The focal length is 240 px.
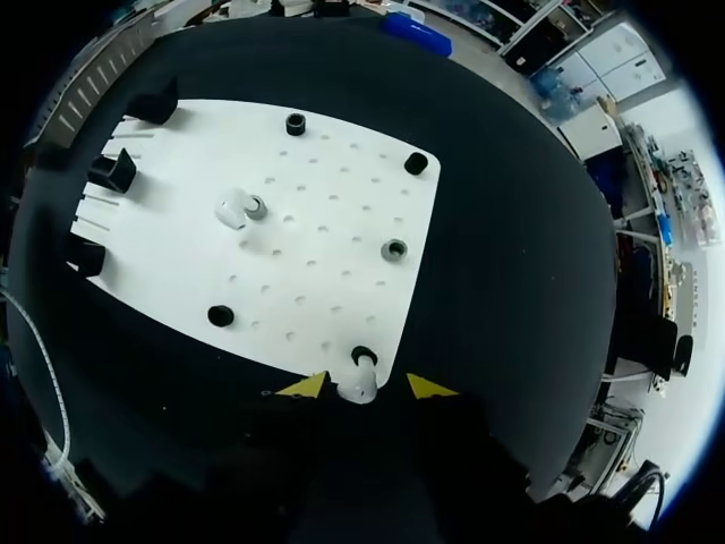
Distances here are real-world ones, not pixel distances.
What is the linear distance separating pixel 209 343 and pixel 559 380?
1.039ft

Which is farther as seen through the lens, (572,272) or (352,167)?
(572,272)

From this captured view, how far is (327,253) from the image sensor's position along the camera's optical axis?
0.419 feet

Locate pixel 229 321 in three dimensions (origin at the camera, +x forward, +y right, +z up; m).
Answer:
(0.109, -0.072, -0.019)

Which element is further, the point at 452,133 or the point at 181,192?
the point at 452,133

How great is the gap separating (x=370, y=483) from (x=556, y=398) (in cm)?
21.8

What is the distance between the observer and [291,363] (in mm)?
122

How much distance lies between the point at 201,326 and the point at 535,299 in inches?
9.85

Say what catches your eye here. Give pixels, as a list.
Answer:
- earbud (359,387)

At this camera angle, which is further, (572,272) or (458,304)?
(572,272)

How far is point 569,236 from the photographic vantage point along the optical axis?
0.194 meters

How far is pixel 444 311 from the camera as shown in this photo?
0.150 m

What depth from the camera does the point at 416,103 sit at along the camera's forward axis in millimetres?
155

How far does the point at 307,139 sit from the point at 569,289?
0.914 feet

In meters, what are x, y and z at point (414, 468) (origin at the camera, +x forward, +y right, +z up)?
(0.142, 0.036, -0.142)

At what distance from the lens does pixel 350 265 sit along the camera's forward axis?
0.428ft

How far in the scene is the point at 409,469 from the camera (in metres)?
0.141

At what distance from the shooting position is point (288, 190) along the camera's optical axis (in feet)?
0.406
